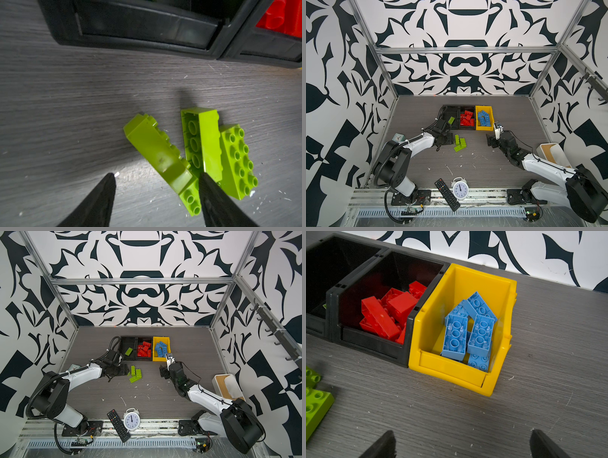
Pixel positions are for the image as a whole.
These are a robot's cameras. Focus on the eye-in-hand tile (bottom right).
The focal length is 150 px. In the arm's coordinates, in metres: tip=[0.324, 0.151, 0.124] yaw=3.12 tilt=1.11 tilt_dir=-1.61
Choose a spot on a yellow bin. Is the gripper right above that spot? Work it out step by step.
Yellow bin: pixel (458, 375)
Going straight down, the gripper lands at: (460, 455)
Gap right in the picture ≈ -0.004 m
Gap up in the picture ≈ 0.081 m
Picture right, in the arm's axes = (cos(yaw), sin(yaw)) = (cos(3.12), sin(3.12)) = (-1.000, 0.022)
Picture up, in the arm's axes = (-sin(yaw), cos(yaw)) = (-0.022, -1.000)
Move = gap right × picture right + gap up × picture up = -0.004 × (-1.000, 0.022) + 0.081 × (-0.022, -1.000) = (0.002, -0.081) m
New position = tip + move = (0.324, 0.151) + (0.002, -0.081) = (0.326, 0.070) m
Distance to move = √(0.002² + (-0.081)²) = 0.081 m
Lined up (within 0.02 m)? 0.081 ≥ 0.02, so no
